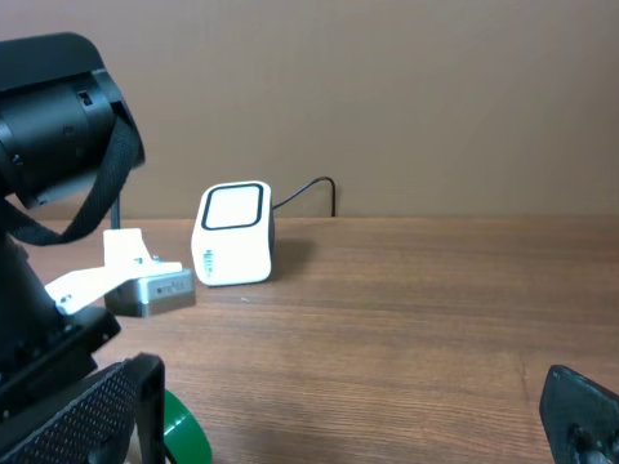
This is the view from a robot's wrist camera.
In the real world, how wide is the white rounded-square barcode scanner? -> 3.7 in
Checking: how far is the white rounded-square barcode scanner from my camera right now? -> 19.0 in
